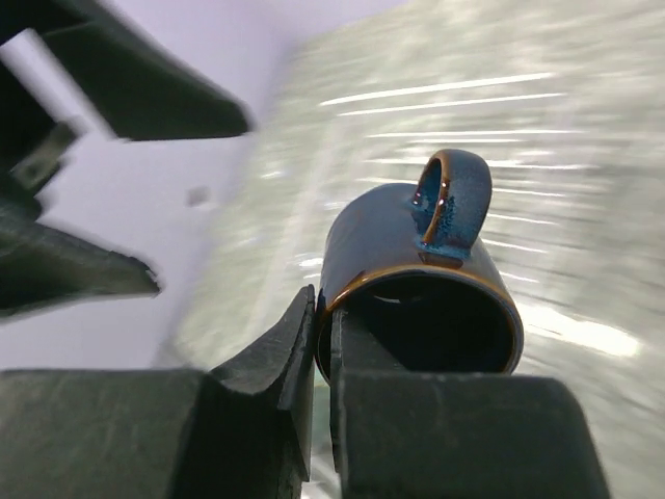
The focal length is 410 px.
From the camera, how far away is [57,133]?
0.607 ft

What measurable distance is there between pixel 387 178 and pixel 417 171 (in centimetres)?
5.0

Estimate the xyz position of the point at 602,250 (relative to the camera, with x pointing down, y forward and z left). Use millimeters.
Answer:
(2, 351, -227)

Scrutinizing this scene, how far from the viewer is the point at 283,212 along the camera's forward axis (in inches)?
27.86

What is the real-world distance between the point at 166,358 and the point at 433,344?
769mm

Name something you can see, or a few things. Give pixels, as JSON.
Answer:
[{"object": "dark-blue cup", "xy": [416, 276]}]

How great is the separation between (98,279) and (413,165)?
46.3cm

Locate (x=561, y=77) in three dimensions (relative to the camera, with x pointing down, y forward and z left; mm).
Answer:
(-183, 435, -238)

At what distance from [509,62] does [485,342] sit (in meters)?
0.458

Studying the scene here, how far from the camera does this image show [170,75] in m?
0.158

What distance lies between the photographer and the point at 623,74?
0.391 metres

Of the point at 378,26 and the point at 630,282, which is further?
the point at 378,26

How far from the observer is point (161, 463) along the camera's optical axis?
30mm

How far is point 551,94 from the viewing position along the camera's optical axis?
1.433 feet

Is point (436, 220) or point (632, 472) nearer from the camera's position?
point (436, 220)

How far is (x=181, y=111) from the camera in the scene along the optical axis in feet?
0.562

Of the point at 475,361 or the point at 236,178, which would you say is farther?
the point at 236,178

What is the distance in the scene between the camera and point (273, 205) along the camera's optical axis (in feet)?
2.420
